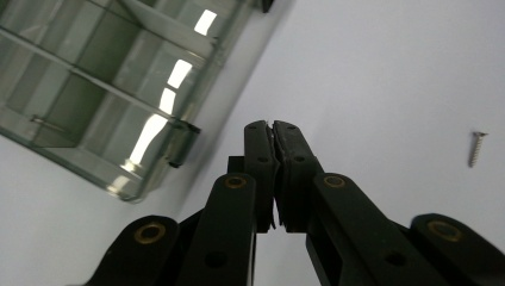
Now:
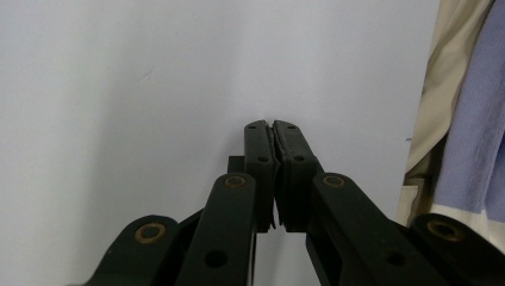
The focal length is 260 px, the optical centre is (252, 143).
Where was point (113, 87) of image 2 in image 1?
[381, 80]
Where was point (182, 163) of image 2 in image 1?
[409, 136]
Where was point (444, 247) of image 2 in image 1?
on the gripper
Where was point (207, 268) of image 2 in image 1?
on the gripper
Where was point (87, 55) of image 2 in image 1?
[372, 58]
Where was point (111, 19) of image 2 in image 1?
[391, 42]
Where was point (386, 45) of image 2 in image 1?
out of view
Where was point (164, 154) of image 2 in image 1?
[400, 127]
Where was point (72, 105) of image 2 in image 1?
[355, 84]
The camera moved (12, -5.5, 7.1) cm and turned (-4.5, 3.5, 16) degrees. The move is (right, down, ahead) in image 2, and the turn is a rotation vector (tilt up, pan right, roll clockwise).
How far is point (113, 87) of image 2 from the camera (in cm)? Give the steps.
Same point in image 1: (381, 80)
Lens distortion: small
Corrected for the turn = (381, 80) rotated by (4.5, -3.5, -16) degrees = (340, 29)
Shift in x = 340 − 113 = 227 px
Pixels from centre = 340 − 252 = 88 px
Depth = (focal length × move right − pixels from centre × move ahead) ÷ shift = (260 × 12 − 88 × 7.1) ÷ 227 = (3120 − 624.8) ÷ 227 = 2495.2 ÷ 227 = 11.0 cm
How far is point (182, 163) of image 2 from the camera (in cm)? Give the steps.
Same point in image 1: (409, 136)
Lens distortion: small
Corrected for the turn = (409, 136) rotated by (4.5, -3.5, -16) degrees = (379, 76)
Shift in x = 379 − 182 = 197 px
Pixels from centre = 379 − 252 = 127 px
Depth = (focal length × move right − pixels from centre × move ahead) ÷ shift = (260 × 12 − 127 × 7.1) ÷ 197 = (3120 − 901.7) ÷ 197 = 2218.3 ÷ 197 = 11.3 cm
